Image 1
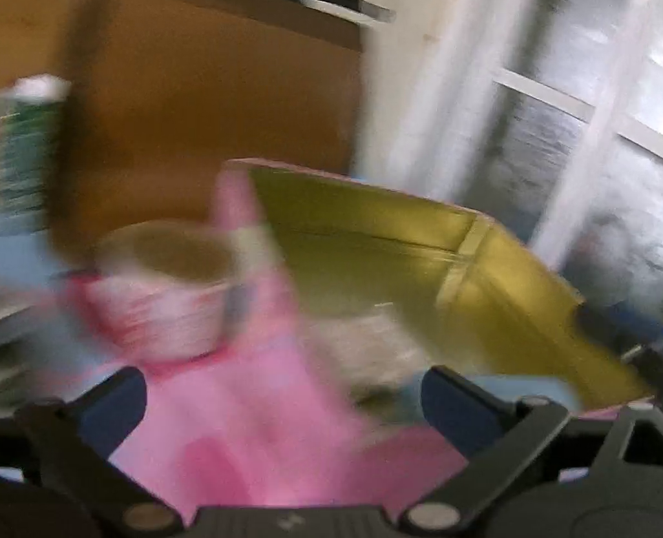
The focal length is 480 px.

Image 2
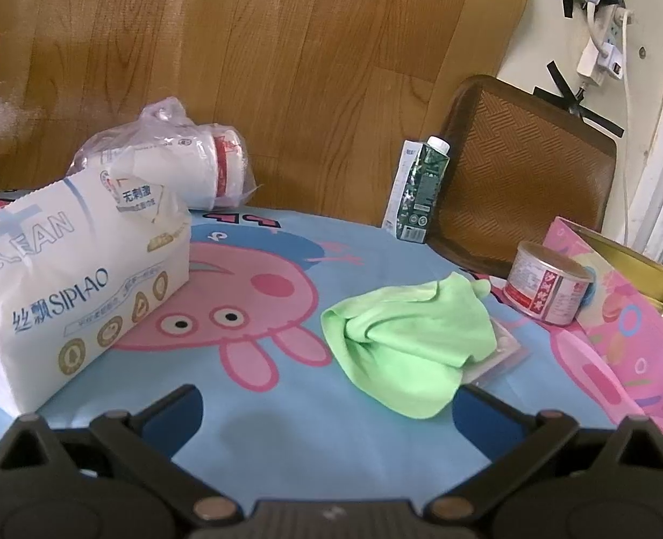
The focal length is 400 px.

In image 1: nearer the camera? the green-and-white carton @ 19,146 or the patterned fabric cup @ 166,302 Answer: the patterned fabric cup
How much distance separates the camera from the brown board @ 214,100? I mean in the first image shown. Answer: 449mm
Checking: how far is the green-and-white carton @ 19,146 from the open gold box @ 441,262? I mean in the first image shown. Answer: 449mm
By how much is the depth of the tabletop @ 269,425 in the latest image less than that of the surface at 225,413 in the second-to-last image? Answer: 82mm
